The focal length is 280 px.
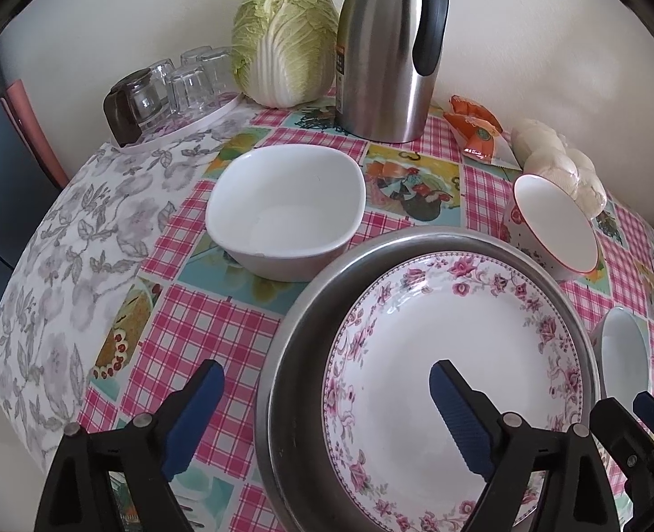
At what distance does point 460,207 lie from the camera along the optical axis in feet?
0.861

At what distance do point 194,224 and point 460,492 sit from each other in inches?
12.17

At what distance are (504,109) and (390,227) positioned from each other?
0.388 metres

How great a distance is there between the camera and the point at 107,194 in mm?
290

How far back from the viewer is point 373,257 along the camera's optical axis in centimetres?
16.1

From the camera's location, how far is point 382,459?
12.0 centimetres

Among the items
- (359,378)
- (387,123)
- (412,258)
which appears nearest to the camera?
(359,378)

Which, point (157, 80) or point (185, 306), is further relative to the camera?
point (157, 80)

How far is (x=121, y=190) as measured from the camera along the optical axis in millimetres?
290

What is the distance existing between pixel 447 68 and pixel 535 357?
461mm

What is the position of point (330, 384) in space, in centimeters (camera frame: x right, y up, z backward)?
(0.2, -5.7, -12.5)

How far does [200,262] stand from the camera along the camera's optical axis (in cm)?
22.8

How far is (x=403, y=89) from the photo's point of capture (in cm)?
26.2

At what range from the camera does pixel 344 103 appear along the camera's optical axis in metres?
0.305

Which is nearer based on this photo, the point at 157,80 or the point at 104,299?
the point at 104,299

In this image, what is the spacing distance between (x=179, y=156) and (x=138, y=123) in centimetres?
15.1

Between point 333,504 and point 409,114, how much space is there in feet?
1.215

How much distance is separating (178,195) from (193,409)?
0.270 meters

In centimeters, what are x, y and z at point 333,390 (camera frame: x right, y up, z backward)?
(0.4, -6.2, -12.7)

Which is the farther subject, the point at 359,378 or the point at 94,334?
the point at 94,334

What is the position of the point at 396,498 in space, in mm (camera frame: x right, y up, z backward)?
(38, -122, -104)

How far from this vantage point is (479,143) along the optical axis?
0.917 feet

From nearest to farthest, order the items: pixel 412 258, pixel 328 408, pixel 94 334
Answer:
pixel 328 408
pixel 412 258
pixel 94 334
